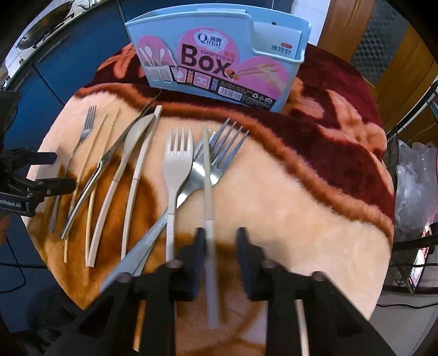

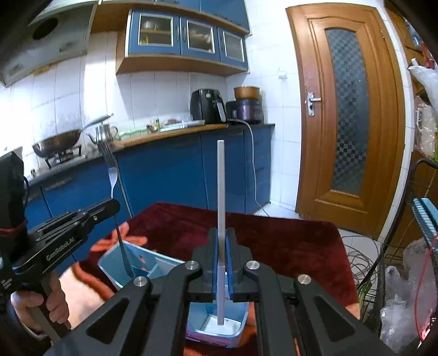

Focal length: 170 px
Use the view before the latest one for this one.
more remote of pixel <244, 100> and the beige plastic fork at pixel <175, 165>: pixel <244, 100>
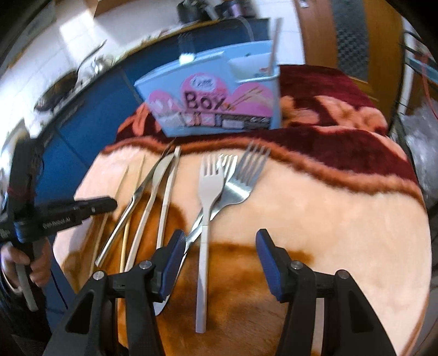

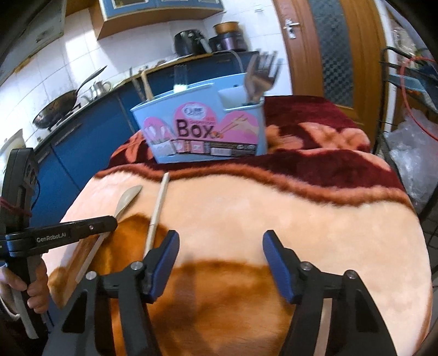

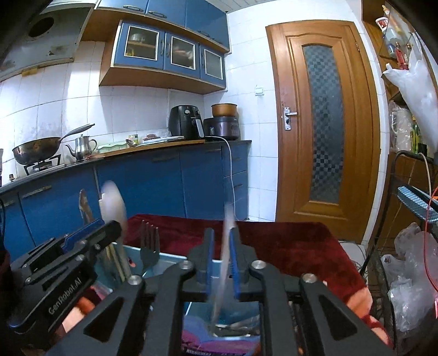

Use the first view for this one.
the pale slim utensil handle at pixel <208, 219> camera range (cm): 12.8
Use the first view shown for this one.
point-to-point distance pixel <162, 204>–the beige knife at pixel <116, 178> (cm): 5.4
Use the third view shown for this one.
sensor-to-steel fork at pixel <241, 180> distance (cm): 15.8
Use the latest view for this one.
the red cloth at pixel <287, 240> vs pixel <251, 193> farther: pixel <251, 193>
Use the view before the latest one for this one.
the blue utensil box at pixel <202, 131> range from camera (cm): 20.9
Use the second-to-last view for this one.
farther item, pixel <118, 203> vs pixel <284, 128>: pixel <284, 128>
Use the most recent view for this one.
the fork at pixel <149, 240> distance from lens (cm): 14.9
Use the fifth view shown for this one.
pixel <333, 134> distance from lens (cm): 97.1
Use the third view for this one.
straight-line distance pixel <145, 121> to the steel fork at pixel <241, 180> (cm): 29.1
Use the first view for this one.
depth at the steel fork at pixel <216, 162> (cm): 14.2
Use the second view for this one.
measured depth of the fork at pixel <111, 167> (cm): 17.6
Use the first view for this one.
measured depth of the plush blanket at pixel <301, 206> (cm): 13.0
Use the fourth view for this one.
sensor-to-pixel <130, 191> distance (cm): 22.8
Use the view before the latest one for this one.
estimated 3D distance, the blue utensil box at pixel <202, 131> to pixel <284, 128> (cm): 14.1
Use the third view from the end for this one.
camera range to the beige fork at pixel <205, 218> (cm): 14.3
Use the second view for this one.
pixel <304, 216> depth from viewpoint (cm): 132.5
